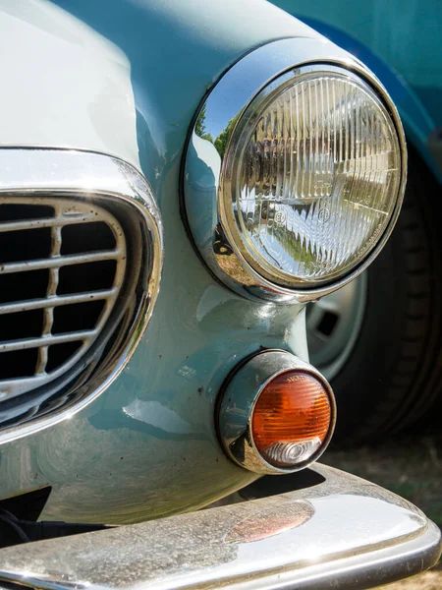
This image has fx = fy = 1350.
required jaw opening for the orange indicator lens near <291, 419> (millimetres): 79
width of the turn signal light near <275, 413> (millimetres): 98
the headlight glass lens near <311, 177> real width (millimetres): 172
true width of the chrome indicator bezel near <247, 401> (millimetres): 98
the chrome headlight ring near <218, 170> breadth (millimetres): 199
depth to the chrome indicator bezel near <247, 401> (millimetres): 1071
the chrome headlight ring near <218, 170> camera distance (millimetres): 1021
